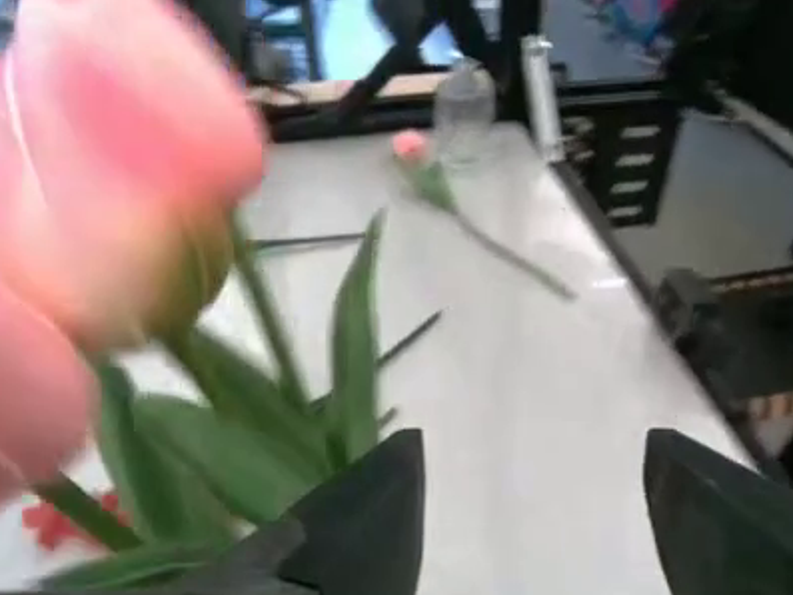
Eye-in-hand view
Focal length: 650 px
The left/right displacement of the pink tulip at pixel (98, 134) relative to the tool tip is 6.6 centimeters to the left.
